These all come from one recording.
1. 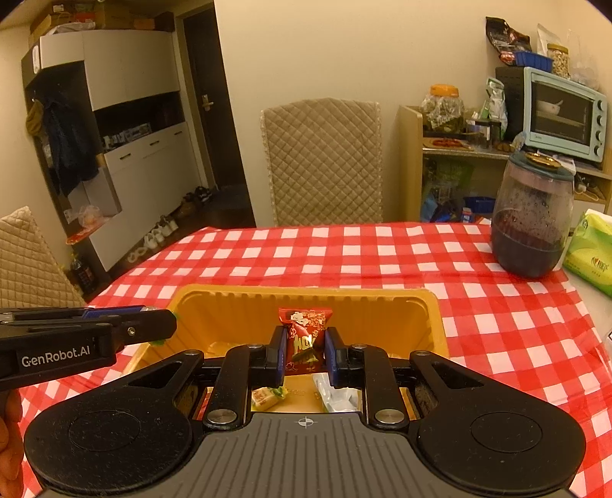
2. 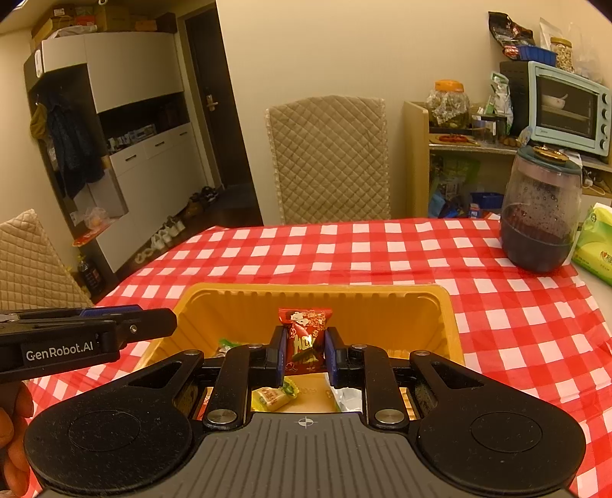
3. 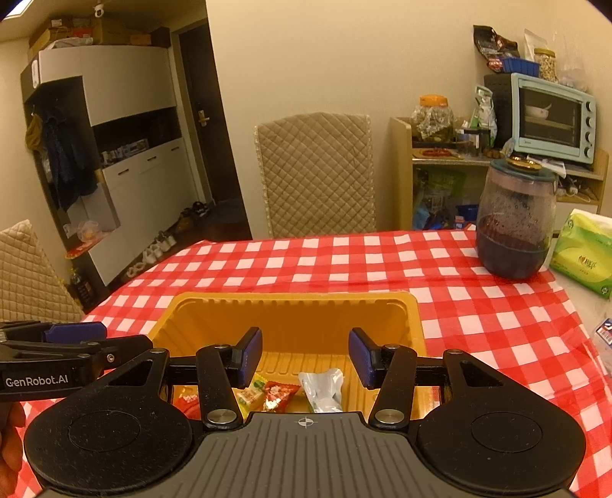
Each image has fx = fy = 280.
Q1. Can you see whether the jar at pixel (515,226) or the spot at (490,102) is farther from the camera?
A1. The spot at (490,102) is further.

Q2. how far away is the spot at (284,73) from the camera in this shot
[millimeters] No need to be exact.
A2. That's 1020 mm.

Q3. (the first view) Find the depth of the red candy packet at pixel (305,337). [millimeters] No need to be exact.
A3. Depth: 134 mm.

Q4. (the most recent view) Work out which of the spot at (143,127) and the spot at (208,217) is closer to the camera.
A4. The spot at (143,127) is nearer.

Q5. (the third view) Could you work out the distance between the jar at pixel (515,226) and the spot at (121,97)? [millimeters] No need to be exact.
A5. That's roughly 2674 mm.

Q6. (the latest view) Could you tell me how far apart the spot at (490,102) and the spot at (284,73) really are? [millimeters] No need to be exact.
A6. Close to 846 mm.

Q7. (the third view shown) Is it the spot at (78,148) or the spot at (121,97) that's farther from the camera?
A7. Probably the spot at (121,97).

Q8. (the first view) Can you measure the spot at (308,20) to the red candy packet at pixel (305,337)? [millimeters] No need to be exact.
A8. Just about 1256 mm.

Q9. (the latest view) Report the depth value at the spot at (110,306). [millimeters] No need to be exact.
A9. It's about 428 mm away.

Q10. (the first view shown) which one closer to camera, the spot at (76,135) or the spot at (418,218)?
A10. The nearer one is the spot at (418,218).

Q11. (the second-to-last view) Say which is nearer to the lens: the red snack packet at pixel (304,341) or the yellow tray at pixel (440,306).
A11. That would be the red snack packet.

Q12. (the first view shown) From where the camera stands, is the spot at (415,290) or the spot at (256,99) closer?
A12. It looks like the spot at (415,290) is nearer.

